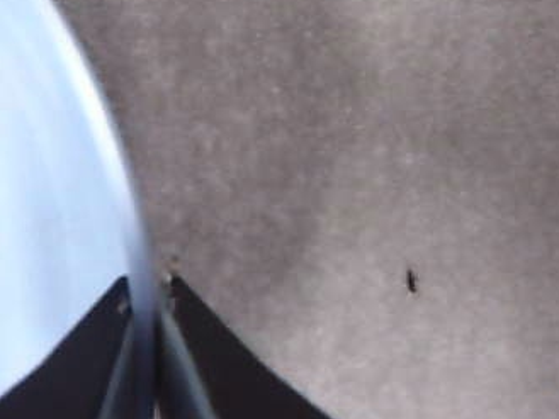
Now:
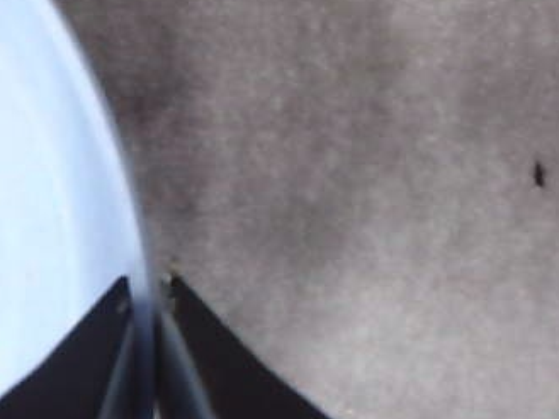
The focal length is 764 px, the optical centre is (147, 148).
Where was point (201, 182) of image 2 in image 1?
hidden
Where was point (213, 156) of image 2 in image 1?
hidden
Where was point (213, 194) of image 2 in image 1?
hidden
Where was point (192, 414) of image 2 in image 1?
on the gripper
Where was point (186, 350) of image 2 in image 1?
on the gripper
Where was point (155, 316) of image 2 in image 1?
on the gripper
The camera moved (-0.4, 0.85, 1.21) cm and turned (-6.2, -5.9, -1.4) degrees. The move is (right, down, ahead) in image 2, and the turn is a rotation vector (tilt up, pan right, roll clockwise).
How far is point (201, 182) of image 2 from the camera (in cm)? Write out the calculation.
In image 1: hidden, so can't triangulate
Depth ≈ 20.5 cm
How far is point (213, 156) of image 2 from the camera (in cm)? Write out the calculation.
In image 1: hidden, so can't triangulate
Depth ≈ 20.4 cm
